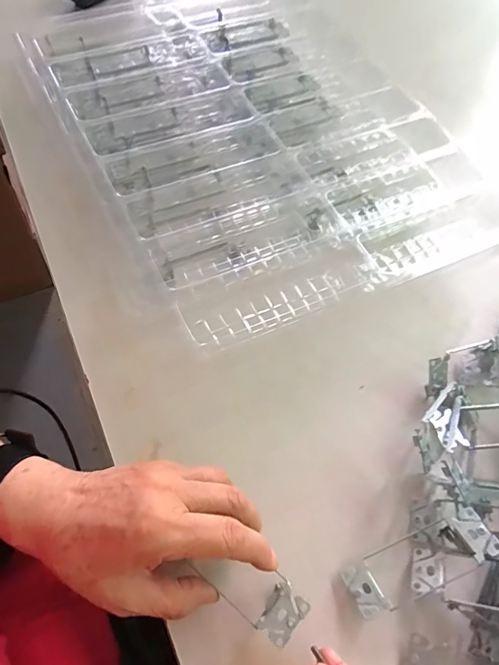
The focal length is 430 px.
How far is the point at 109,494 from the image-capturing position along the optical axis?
0.247 metres

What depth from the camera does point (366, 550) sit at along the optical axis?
0.314 m

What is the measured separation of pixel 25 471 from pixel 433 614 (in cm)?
30.0

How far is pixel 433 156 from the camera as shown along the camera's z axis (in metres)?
0.453

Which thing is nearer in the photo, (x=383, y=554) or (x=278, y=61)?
(x=383, y=554)

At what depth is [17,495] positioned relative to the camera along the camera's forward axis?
244 millimetres

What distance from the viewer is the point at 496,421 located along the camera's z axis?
1.263 feet

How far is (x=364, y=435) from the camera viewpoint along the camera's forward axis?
0.361 meters

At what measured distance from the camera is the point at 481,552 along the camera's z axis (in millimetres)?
298

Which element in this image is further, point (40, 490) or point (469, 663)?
point (469, 663)

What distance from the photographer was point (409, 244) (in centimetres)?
42.7

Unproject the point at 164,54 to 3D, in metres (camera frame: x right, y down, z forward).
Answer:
(-0.100, -0.313, 0.513)

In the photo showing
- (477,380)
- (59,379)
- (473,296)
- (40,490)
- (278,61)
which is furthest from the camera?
(59,379)

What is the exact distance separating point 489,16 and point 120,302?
750mm

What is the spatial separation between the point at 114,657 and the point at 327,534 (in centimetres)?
20.2

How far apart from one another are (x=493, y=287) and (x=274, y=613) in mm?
357

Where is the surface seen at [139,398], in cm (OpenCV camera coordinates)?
(-9.2, 5.6, 34.5)

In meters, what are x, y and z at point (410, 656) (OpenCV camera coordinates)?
(0.106, 0.216, 0.279)

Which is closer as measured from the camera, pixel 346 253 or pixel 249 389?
pixel 249 389

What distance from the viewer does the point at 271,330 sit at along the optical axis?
1.204 ft

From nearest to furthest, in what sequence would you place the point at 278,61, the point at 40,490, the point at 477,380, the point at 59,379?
the point at 40,490
the point at 477,380
the point at 278,61
the point at 59,379

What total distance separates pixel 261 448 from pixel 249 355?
0.076m

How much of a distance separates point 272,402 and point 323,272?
127mm
